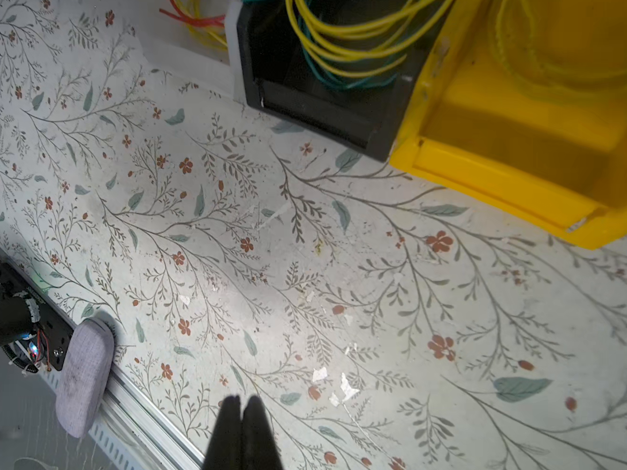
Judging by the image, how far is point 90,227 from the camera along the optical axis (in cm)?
36.9

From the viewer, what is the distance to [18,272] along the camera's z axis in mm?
426

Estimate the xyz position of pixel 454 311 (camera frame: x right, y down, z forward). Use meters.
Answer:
(0.100, 0.053, 0.267)

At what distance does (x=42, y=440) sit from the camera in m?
0.445

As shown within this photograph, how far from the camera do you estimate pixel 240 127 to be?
0.299 m

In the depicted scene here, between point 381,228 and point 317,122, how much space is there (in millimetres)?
94

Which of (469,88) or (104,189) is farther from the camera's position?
(104,189)

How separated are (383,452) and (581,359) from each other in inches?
6.08

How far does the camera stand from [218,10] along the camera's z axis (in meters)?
0.285

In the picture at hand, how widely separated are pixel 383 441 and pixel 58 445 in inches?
19.82

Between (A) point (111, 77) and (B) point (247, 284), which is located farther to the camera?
(A) point (111, 77)

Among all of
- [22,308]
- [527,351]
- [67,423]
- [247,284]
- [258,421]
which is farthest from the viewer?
[22,308]

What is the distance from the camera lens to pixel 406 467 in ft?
0.943

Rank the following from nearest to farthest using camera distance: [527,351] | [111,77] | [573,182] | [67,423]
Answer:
[573,182] < [527,351] < [111,77] < [67,423]

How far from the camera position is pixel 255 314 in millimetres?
314

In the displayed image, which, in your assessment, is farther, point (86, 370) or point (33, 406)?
point (33, 406)

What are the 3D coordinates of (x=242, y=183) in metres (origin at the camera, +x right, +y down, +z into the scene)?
(-0.071, -0.048, 0.304)

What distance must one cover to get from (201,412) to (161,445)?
0.292ft

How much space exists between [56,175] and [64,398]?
28.3cm

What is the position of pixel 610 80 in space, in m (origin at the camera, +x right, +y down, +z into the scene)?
(0.166, -0.084, 0.227)

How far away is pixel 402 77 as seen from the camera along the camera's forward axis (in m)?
0.187

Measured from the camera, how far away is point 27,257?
415 mm

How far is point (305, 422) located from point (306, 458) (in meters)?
0.034
